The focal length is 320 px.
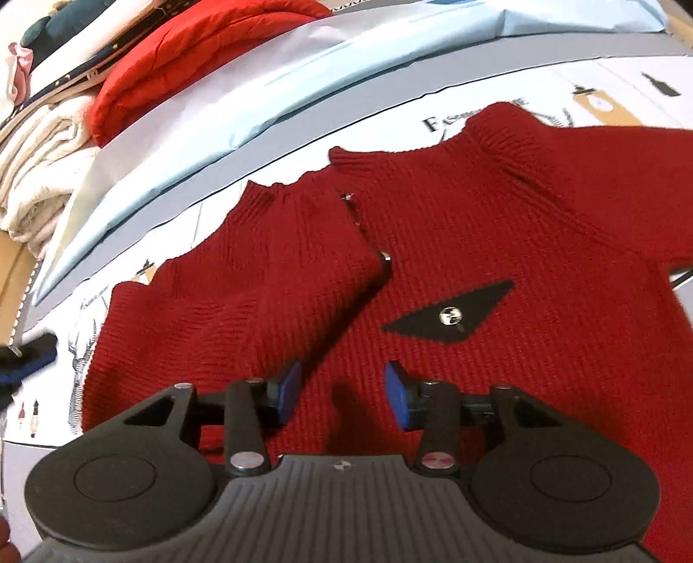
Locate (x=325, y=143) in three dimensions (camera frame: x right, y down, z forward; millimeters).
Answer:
(-22, -177, 361)

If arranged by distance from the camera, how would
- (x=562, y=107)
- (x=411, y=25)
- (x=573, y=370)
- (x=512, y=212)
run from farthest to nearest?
1. (x=411, y=25)
2. (x=562, y=107)
3. (x=512, y=212)
4. (x=573, y=370)

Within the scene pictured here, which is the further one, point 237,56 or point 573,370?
point 237,56

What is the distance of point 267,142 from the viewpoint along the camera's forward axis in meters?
0.423

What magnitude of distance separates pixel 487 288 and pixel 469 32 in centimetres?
45.3

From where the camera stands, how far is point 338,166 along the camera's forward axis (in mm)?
295

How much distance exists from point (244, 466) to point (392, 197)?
23.5 centimetres

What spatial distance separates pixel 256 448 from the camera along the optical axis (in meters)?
0.062

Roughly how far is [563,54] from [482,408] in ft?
1.687

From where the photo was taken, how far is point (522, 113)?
8.28 inches

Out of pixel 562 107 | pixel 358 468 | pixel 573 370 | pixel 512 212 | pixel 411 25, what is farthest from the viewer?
pixel 411 25

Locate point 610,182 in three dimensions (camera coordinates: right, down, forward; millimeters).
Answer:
(213, -87, 182)

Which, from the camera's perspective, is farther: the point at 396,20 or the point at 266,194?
the point at 396,20

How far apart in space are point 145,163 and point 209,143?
187 millimetres

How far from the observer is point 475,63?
1.123 feet

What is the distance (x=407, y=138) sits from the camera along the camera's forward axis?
1.015 ft

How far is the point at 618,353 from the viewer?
138 millimetres

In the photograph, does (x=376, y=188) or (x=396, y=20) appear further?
(x=396, y=20)

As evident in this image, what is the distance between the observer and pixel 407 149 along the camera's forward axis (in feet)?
0.989

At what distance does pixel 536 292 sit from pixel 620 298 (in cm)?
6.0

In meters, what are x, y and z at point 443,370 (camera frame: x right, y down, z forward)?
(0.058, 0.046, 0.179)

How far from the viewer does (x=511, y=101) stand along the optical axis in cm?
28.0

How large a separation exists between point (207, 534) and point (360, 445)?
149 millimetres
